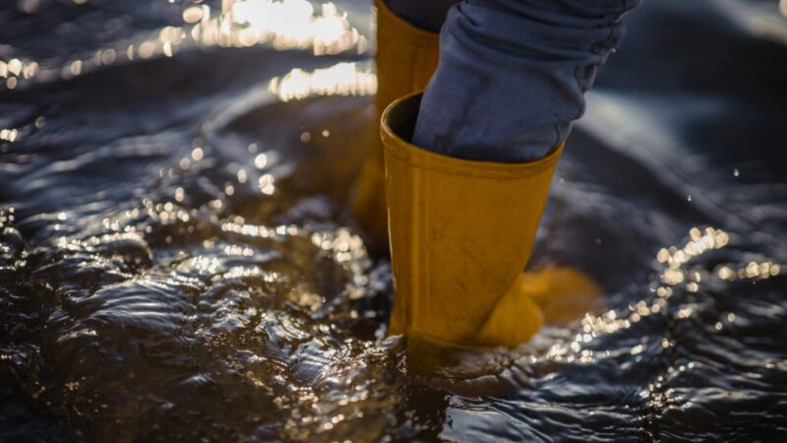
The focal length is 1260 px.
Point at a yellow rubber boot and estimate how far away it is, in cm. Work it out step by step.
Position in the image: (459, 239)
Edge pixels: (418, 94), (487, 346)
Size in the image = √((487 − 418)² + (346 − 94)²) = 261 px
Actual size ≈ 23.0 cm
Depth = focal length × actual size ÷ size in the image = 1260 × 23.0 ÷ 261 = 111.0 cm
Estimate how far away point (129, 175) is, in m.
1.41
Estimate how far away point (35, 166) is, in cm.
138.3
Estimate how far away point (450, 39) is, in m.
1.03
